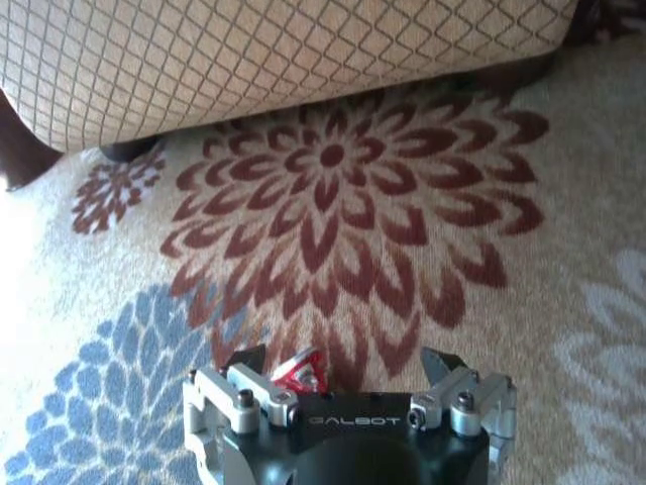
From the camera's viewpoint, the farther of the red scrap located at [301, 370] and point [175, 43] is point [175, 43].
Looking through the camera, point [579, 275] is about 0.317 metres away.
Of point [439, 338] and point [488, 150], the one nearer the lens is point [439, 338].
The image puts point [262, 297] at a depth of 0.410 metres.
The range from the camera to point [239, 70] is 0.442 metres.
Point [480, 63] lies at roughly 0.406 metres from the camera.
